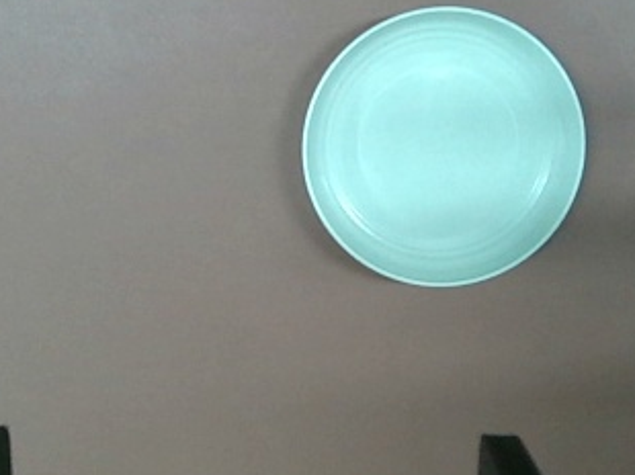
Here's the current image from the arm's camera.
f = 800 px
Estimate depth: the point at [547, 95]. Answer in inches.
~20.6 in.
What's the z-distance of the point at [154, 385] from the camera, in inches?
~22.8 in.
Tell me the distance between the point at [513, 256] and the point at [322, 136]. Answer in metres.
~0.151 m.
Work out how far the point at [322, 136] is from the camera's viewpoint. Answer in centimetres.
~53.4 cm.
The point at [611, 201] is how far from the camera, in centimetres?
~54.8 cm.
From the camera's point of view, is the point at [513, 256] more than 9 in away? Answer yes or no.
Yes.
